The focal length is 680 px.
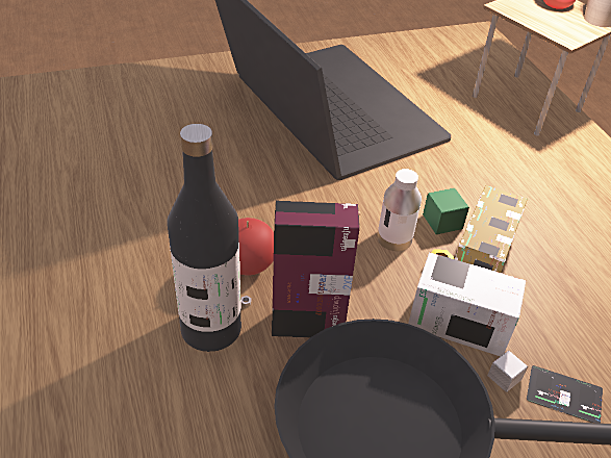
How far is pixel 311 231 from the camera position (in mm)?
725

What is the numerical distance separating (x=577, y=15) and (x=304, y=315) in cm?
72.9

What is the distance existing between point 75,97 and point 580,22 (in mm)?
875

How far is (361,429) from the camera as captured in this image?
763 mm

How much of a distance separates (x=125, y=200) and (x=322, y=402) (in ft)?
1.462

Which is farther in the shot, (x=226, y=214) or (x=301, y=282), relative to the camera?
(x=301, y=282)

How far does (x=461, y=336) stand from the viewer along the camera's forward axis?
33.47 inches

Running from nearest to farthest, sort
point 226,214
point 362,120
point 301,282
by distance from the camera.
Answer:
1. point 226,214
2. point 301,282
3. point 362,120

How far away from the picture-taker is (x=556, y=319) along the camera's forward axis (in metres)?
0.897

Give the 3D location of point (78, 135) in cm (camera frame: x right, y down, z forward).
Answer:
(-37.5, -15.4, 112.9)

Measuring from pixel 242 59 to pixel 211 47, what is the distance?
1.446 m

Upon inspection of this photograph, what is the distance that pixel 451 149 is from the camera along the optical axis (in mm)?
1154

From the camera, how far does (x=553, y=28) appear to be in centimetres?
110.4

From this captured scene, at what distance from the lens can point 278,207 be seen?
2.419 ft

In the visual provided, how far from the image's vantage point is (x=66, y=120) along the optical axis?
1158mm

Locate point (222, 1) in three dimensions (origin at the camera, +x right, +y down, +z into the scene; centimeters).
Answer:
(-13.8, -37.6, 112.6)

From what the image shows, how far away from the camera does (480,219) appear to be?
920 millimetres

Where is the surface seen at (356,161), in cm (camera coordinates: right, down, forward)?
(8.2, -10.8, 109.7)

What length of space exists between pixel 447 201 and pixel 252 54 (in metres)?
0.411

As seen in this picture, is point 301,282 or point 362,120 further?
point 362,120

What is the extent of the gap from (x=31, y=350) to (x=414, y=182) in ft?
1.721

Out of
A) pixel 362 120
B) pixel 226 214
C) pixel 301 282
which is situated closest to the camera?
pixel 226 214
